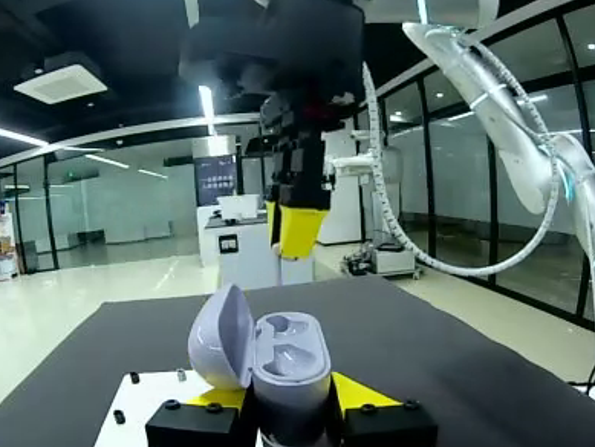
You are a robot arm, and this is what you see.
The earbud case @ (279, 342) lies at roughly 0.1 m from the camera.
From the lens, the spot at (403, 55) is about 3.2 m away.
Comparing the spot at (205, 109) with the spot at (488, 308), the object at greater depth is the spot at (205, 109).
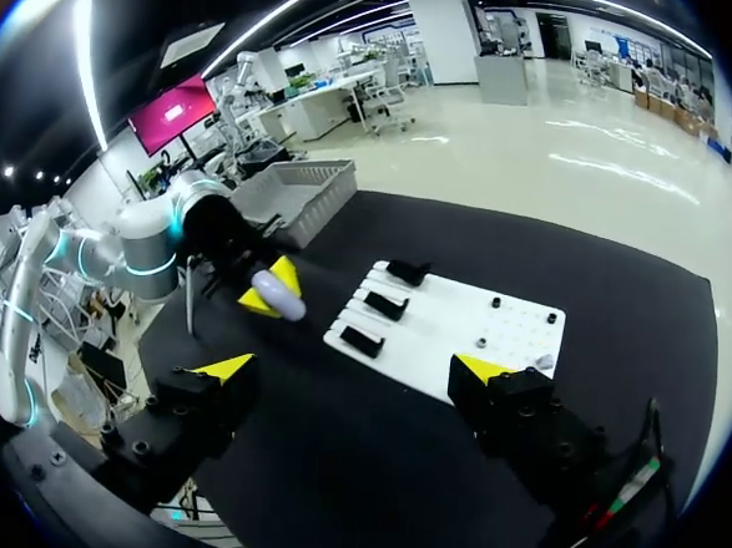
The spot at (494, 310) lies at roughly 0.3 m from the camera.
From the lens, the spot at (190, 353) is about 0.4 m away.
Comparing the spot at (272, 422) with the spot at (429, 122), the object at greater depth is the spot at (429, 122).
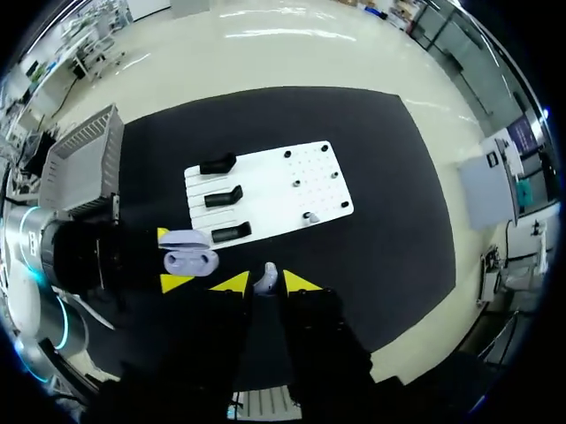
The spot at (278, 207) lies at roughly 0.3 m from the camera.
From the lens, the spot at (253, 250) is about 0.3 m away.
Comparing the spot at (207, 270) with the spot at (370, 181), the object at greater depth is the spot at (370, 181).
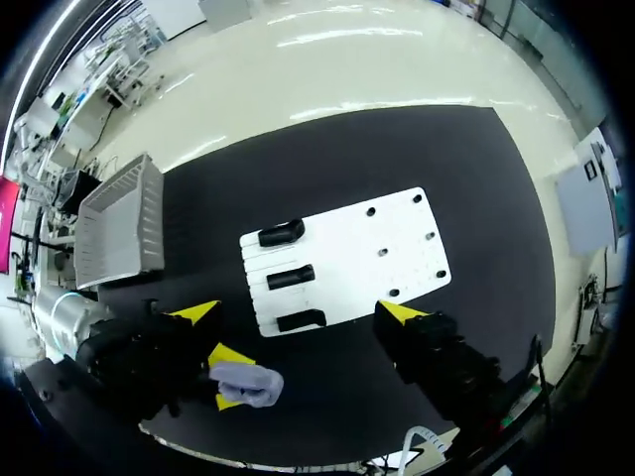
The case @ (247, 386) lies at roughly 0.1 m from the camera.
From the lens, the spot at (126, 263) is about 0.3 m away.
